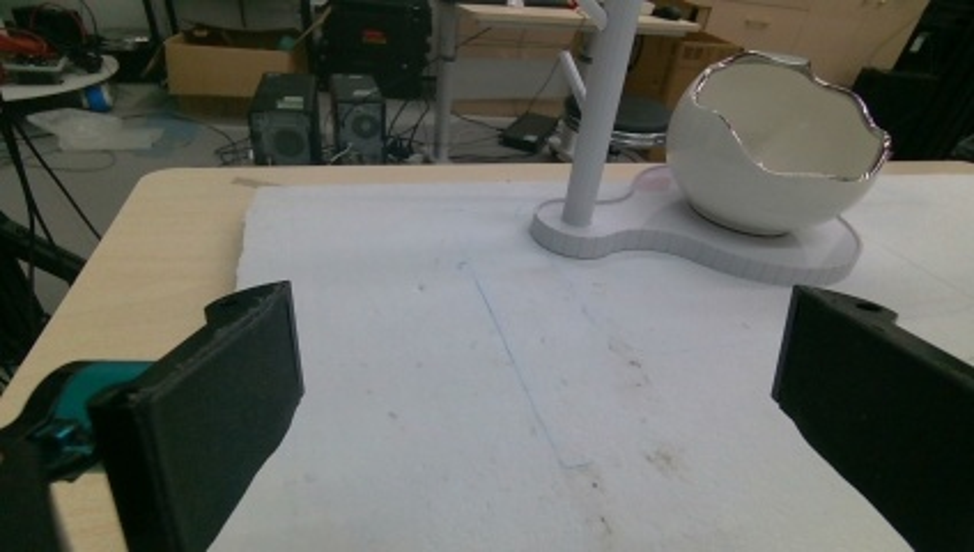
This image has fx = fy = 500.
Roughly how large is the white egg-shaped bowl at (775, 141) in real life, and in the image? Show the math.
Real size ≈ 12.6 cm
Edges: (687, 92), (851, 204)
Size in pixels = √((851 − 687)² + (204 − 92)²) = 199 px
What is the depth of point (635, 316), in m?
0.29
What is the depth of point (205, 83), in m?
2.19
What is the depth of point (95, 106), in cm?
220.3
